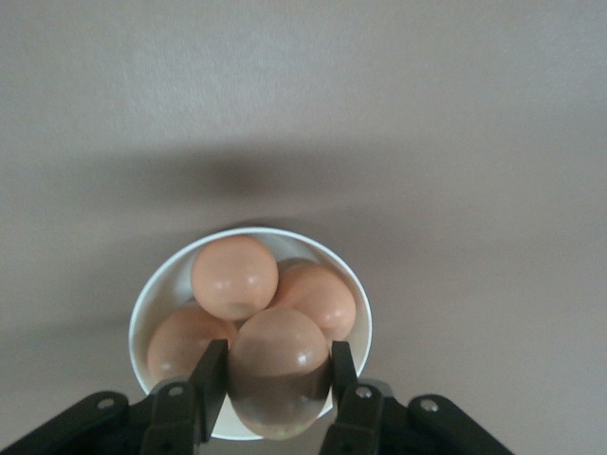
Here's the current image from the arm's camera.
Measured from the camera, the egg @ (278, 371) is 14cm away.
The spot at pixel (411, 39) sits 20cm from the camera.
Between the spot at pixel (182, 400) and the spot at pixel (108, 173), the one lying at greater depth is the spot at pixel (108, 173).
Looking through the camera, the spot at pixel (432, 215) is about 23cm away.
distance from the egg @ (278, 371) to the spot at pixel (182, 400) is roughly 4cm
